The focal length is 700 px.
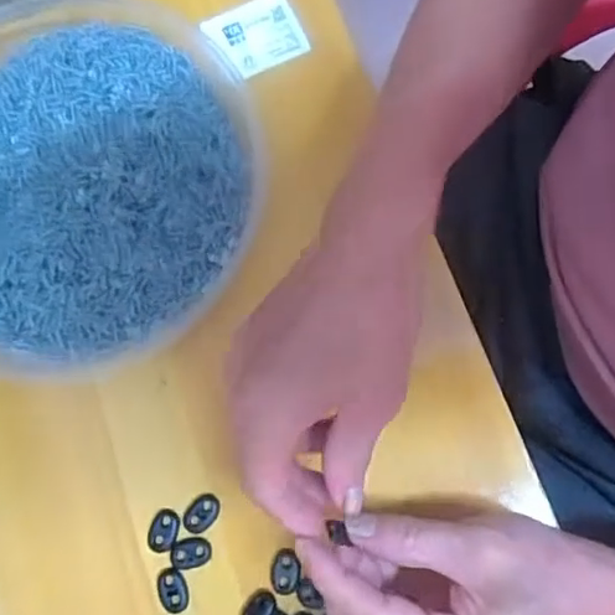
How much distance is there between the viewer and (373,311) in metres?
0.301

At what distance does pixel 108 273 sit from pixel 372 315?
6.61 inches

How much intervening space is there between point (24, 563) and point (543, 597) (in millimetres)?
275

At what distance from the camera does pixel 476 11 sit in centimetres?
32.8

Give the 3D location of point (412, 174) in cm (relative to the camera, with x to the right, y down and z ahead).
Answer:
(4.8, -6.1, 31.4)

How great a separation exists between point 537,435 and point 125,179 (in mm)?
302

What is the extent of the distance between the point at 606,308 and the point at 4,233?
343mm

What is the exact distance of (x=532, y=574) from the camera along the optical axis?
311 millimetres

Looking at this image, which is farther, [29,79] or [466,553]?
[29,79]

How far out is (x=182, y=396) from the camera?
0.399m

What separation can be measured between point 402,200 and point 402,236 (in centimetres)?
1.7

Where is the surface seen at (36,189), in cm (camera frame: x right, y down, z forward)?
(-15.6, -6.9, 39.7)

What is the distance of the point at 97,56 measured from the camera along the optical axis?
1.361 feet

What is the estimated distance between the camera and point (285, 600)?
37.7cm

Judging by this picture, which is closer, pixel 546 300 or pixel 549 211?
pixel 549 211

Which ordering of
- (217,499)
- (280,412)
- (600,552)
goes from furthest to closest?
(217,499) → (600,552) → (280,412)

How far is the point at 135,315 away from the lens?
0.390 metres

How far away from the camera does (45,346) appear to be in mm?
392

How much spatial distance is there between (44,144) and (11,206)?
0.137 ft

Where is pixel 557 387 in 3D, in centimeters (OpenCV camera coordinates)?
(16.3, 5.1, 45.9)

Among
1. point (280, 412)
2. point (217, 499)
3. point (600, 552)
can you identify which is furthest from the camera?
point (217, 499)

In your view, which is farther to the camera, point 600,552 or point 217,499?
point 217,499

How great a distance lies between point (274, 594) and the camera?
37.7cm
